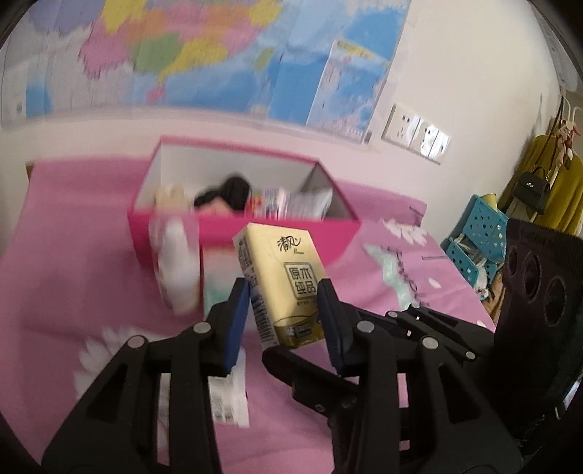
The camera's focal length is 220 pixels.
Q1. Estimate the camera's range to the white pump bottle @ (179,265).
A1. ~0.172 meters

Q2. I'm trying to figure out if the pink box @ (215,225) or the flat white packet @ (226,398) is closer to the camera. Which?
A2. The flat white packet

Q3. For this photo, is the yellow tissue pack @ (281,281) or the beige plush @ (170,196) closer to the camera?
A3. The yellow tissue pack

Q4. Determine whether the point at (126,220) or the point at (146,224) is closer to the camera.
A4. The point at (146,224)

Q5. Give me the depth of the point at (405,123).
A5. ~0.406 meters

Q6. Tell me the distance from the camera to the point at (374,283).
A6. ~0.331 meters

